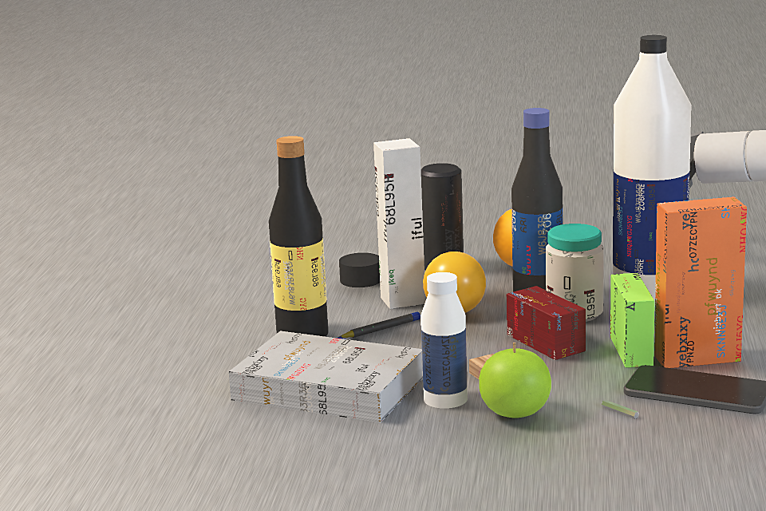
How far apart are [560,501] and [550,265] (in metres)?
0.44

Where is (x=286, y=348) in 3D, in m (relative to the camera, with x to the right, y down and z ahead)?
(-0.103, 0.100, 1.625)

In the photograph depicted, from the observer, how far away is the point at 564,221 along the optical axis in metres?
2.10

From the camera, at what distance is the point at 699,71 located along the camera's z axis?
294.3cm

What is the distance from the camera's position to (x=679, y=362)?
1.61 meters

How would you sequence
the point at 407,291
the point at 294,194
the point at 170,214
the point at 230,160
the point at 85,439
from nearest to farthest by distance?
the point at 85,439 → the point at 294,194 → the point at 407,291 → the point at 170,214 → the point at 230,160

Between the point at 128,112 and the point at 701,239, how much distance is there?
150.7cm

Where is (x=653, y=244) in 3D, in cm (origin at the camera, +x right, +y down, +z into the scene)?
(31.4, -1.2, 175.6)

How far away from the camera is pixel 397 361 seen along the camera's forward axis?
157.9 centimetres

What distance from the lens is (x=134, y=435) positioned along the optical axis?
4.964 feet

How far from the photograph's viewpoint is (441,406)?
1542 millimetres

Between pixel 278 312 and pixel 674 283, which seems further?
pixel 278 312

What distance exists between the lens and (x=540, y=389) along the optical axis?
148.5 centimetres

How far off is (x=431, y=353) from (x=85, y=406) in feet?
1.21

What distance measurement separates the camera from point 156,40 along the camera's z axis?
11.432ft

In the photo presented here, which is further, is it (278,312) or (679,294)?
(278,312)

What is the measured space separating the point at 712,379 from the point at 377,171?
18.45 inches
